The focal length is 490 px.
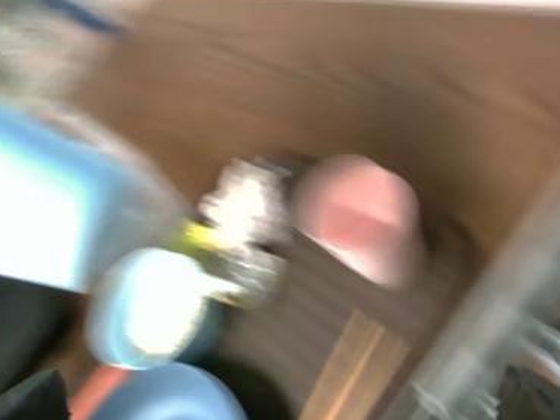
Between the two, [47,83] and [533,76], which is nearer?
[533,76]

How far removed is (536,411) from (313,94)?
21.08 inches

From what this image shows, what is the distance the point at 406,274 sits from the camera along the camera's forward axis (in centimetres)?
41.1

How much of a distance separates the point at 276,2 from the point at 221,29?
0.321 feet

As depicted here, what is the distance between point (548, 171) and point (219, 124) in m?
0.396

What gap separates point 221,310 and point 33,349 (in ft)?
0.858

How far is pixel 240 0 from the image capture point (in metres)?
0.787

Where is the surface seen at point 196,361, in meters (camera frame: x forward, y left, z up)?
(0.468, 0.080, -0.146)

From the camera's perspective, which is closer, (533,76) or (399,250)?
(399,250)

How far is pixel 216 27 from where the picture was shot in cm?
78.2

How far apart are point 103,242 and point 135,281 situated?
32.3 centimetres

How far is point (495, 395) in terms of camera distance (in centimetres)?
31.5

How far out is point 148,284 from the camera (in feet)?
1.686

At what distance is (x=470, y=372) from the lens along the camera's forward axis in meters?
0.289

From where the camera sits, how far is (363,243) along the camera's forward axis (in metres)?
0.364

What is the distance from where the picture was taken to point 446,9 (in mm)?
557

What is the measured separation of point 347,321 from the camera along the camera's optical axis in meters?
0.416

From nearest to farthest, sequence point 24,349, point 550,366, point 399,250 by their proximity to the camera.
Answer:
point 550,366 < point 399,250 < point 24,349

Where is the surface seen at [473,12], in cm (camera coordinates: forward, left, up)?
(53.5, -21.0, 21.4)

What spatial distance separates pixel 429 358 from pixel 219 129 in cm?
40.1

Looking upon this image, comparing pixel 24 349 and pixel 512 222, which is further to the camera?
pixel 24 349

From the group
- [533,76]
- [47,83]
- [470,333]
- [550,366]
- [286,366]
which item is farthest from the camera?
[47,83]

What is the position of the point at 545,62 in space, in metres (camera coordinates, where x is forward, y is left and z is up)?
(0.458, -0.249, 0.138)
